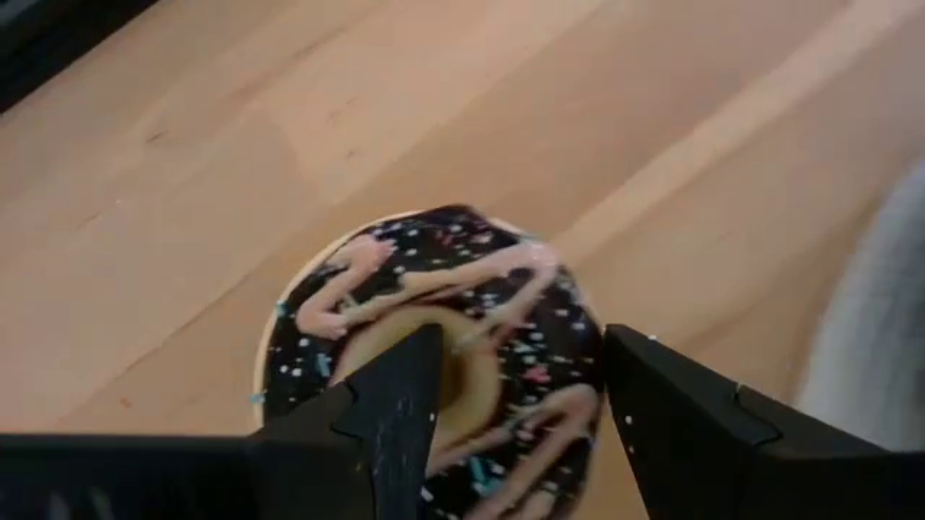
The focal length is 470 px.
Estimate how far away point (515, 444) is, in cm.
10.0
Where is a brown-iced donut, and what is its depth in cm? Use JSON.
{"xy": [441, 266], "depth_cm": 10.5}
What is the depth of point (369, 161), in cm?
14.2
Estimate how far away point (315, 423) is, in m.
0.06
